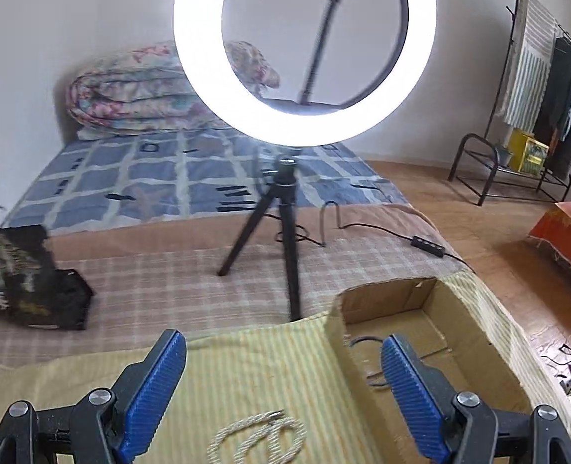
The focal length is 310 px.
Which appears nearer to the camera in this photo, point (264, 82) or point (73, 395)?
point (73, 395)

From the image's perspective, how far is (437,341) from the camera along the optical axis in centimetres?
35.5

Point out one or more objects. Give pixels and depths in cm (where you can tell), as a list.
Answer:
- black bag (12, 284)
- coiled white pearl necklace (258, 447)
- cardboard box (379, 419): 22.7 cm

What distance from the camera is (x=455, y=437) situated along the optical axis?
55mm

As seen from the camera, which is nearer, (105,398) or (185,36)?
(105,398)

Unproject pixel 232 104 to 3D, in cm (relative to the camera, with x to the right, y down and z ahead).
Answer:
(-4.3, -10.6, 23.6)

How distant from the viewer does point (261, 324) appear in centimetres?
36.7

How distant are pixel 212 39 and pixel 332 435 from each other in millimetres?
360

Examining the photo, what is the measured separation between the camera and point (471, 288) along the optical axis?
452 millimetres

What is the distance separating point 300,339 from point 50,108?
1.004 meters

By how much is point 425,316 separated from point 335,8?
1.278 feet

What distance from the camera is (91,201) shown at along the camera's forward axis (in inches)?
22.44

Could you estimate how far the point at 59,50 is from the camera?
68.7cm

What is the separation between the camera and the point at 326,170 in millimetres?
832

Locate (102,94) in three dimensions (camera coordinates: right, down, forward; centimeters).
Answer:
(-59.5, -46.8, 81.3)

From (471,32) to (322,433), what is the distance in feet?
7.427

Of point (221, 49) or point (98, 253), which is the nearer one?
point (221, 49)

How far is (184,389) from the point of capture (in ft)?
0.898
